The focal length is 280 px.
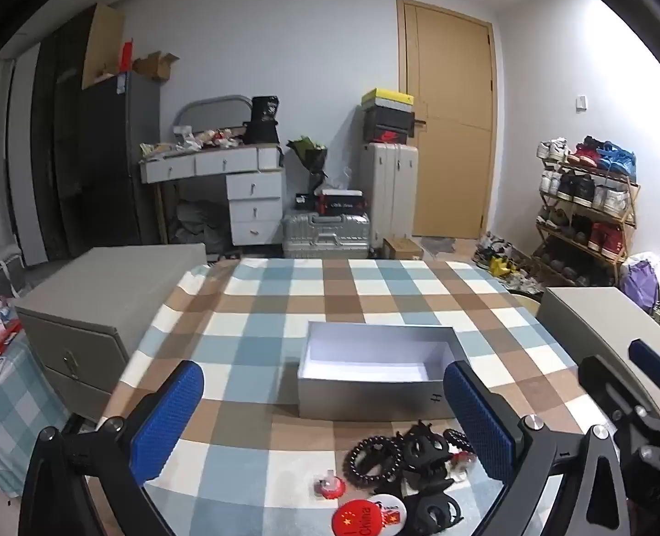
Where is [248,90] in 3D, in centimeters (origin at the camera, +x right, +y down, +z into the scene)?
(-59.6, -134.8, 175.7)

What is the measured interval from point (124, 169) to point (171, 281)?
158.0cm

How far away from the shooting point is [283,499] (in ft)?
0.60

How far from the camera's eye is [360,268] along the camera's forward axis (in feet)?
2.11

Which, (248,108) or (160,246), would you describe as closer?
(160,246)

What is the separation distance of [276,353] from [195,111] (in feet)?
6.87

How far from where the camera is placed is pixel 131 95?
1267 mm

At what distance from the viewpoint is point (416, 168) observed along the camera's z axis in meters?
1.61

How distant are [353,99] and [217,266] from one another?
5.989 feet

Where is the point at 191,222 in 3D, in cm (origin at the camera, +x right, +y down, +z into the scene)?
(-97.0, -33.4, 180.3)

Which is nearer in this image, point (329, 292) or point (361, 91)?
point (329, 292)

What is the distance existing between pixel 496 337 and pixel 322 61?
214.6 centimetres

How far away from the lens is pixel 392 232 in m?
1.76

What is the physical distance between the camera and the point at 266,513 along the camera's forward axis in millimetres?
168

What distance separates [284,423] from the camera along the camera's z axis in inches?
10.49

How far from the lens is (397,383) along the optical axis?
0.802ft

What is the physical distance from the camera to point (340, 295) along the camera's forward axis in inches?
20.69

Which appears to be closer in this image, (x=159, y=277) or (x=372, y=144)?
(x=159, y=277)

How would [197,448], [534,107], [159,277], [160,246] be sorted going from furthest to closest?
1. [534,107]
2. [160,246]
3. [159,277]
4. [197,448]

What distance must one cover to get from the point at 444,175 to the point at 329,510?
240.0 centimetres

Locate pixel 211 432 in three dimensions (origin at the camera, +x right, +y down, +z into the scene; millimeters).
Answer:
(-126, 174, 243)

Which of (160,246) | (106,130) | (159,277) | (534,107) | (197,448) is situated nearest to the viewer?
(197,448)

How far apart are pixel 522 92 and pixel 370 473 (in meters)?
2.64
